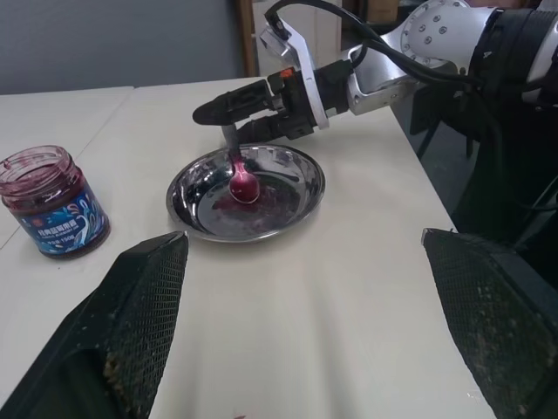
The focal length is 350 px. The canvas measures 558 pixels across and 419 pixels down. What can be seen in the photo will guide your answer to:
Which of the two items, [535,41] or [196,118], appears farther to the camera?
[196,118]

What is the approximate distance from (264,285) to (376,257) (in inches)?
3.45

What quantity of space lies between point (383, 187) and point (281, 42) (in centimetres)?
16.6

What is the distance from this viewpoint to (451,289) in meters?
0.09

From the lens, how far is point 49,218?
0.26 metres

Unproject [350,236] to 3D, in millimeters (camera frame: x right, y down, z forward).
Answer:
(60, 19, 281)

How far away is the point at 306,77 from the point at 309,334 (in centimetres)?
22.0

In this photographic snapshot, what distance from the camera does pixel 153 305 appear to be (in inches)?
2.90

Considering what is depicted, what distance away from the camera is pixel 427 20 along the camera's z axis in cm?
28.5

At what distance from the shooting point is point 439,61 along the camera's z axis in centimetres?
28.8

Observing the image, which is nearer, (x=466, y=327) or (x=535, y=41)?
(x=466, y=327)

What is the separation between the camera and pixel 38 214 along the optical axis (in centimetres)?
25.0

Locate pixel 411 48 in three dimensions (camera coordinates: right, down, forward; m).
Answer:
(0.119, -0.146, 0.300)

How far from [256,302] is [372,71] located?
0.22 meters

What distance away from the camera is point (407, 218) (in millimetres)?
291

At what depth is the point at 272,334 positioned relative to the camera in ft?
0.72

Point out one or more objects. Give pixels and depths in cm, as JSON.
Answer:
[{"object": "metal plate", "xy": [296, 188], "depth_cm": 31.8}, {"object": "spoon", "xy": [241, 180], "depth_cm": 32.5}]

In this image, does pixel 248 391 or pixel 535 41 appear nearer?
pixel 248 391
